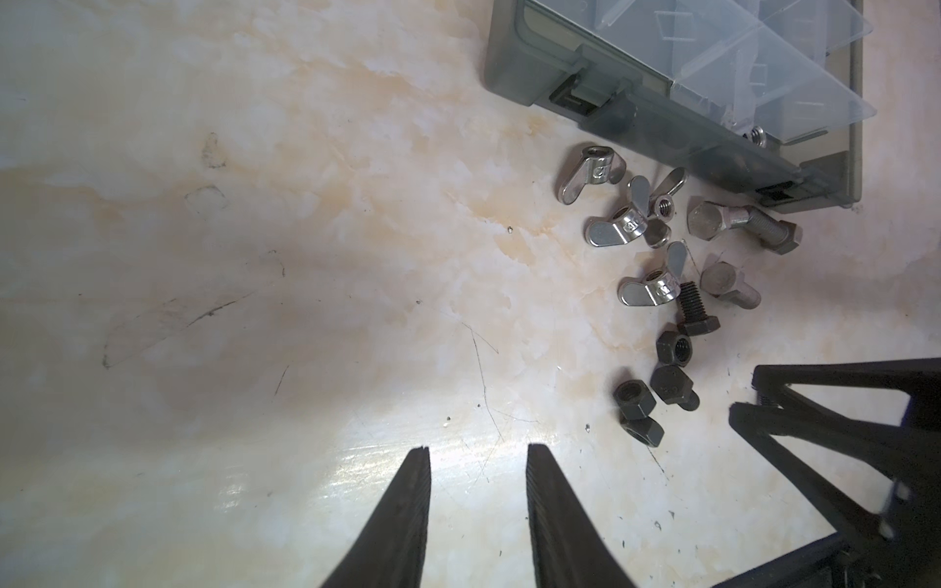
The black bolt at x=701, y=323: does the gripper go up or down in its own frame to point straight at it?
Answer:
To aim directly at the black bolt at x=701, y=323, the end effector must shift, in its own frame, down.
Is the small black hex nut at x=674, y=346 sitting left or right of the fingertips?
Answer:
Confirmed: right.
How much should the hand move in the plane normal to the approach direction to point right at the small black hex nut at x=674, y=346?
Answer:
It's 13.3 centimetres to the right and 4.4 centimetres down.
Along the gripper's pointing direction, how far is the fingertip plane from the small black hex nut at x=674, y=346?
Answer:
Around 11.3 centimetres to go.
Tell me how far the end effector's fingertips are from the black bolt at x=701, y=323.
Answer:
About 19.6 centimetres straight-line.
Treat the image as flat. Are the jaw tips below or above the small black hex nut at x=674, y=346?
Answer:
The jaw tips appear below the small black hex nut at x=674, y=346 in the image.
